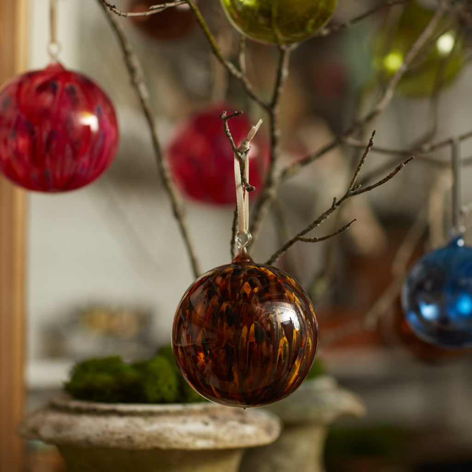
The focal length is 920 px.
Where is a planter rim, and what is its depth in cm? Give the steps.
Pixel: (150, 425)
Edges: (21, 423), (280, 429)
Span in the image = sqrt((280 - 21)^2 + (429 - 423)^2) = 259 px
True span: about 21.3 cm
Depth = focal length * true span / span in the image = 920 * 21.3 / 259 = 75.7 cm
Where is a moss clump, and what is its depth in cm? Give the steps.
Pixel: (130, 380)
Edges: (69, 379), (203, 399)
Span in the image = sqrt((203 - 69)^2 + (399 - 379)^2) = 135 px
True span: about 12.0 cm
Depth = focal length * true span / span in the image = 920 * 12.0 / 135 = 81.8 cm
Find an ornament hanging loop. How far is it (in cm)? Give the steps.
Pixel: (242, 189)
Edges: (240, 248), (253, 126)
Span in the image = sqrt((253 - 240)^2 + (248 - 126)^2) = 123 px
True span: about 8.7 cm
Depth = focal length * true span / span in the image = 920 * 8.7 / 123 = 65.1 cm
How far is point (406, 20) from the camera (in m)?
1.07
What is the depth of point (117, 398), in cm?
80.2
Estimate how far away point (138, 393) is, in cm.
79.9
